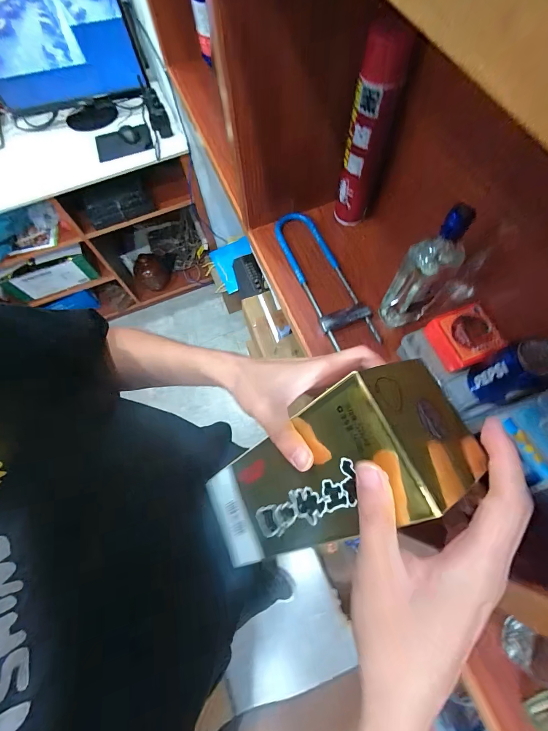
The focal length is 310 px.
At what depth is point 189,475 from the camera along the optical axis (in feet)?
1.228

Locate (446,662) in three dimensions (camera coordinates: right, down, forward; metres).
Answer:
(0.086, 0.148, 0.157)

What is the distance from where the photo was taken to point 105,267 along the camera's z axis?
4.952 ft

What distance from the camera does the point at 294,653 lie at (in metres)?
0.290

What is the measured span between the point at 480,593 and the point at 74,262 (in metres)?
1.683

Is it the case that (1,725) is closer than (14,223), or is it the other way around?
(1,725)

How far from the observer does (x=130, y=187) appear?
1.194 m

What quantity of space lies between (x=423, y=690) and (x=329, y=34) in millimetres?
628

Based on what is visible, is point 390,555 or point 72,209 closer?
point 390,555

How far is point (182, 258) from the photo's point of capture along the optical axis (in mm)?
1825

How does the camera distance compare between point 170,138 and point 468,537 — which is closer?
point 468,537

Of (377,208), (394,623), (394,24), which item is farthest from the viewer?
(377,208)

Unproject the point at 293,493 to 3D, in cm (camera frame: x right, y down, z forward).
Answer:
(1.5, 9.8, 24.2)

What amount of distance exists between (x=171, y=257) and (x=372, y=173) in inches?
60.32

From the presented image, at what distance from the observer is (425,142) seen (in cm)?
50.1

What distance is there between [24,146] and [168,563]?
5.269 feet

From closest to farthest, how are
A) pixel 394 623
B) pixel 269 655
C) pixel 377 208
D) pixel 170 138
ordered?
pixel 394 623
pixel 269 655
pixel 377 208
pixel 170 138

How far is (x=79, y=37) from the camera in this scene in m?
1.005

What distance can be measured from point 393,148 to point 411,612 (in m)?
0.639

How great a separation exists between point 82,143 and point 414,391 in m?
1.593

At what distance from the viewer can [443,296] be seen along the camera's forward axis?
1.906ft

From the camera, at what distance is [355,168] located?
558 millimetres

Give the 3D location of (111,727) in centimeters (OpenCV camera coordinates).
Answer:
(-12.5, 27.8, 24.1)
